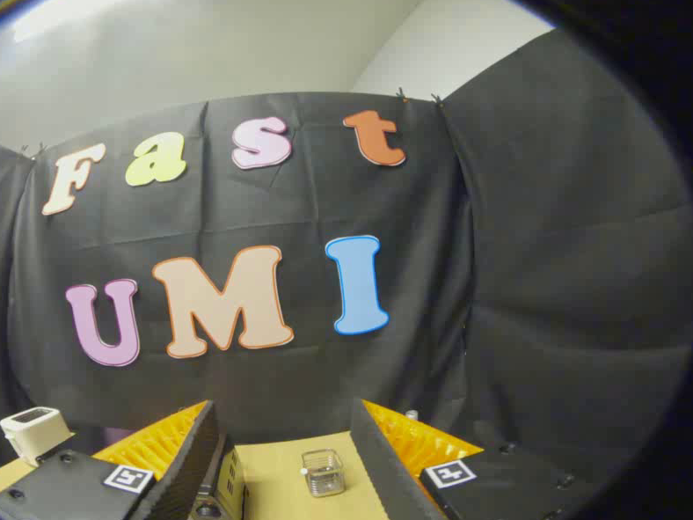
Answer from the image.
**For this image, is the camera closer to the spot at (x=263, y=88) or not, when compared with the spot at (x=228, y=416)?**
No.

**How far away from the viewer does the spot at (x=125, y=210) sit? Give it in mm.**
693 millimetres.

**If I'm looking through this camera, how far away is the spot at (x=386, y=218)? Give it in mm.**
863 millimetres.

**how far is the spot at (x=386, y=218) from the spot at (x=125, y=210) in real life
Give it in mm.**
814 millimetres.

